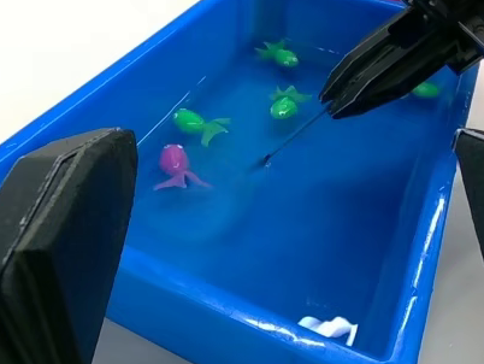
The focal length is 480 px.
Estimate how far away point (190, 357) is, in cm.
20.0
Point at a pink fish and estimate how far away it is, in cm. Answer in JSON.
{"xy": [173, 160], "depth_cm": 27.0}
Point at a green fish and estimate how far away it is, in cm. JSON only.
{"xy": [189, 122], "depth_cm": 29.9}
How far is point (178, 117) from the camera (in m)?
0.302
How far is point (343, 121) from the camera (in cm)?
30.2
